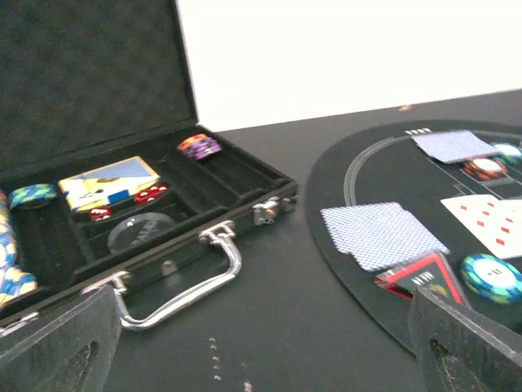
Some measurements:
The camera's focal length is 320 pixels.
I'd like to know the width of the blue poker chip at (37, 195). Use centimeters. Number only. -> 2.3
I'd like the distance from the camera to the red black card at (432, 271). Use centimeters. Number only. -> 25.7
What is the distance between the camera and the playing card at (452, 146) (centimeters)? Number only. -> 43.6
